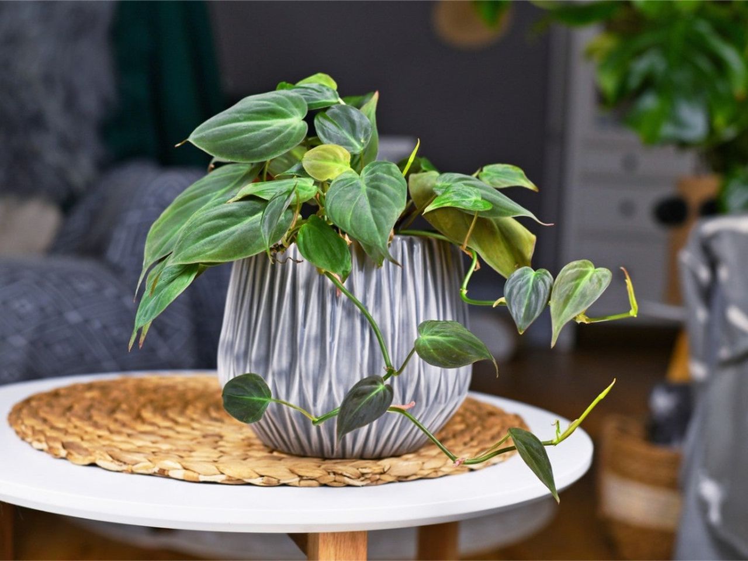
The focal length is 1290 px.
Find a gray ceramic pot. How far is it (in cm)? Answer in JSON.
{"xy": [342, 344], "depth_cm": 86.0}
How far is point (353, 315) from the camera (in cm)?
86.2
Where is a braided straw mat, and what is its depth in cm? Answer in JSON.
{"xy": [218, 439], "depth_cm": 95.9}
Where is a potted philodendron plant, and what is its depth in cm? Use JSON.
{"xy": [350, 276], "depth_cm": 86.5}
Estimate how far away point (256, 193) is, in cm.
82.6
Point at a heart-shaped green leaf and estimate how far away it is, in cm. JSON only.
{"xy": [191, 204], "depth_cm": 89.8}
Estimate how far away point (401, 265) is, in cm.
85.4
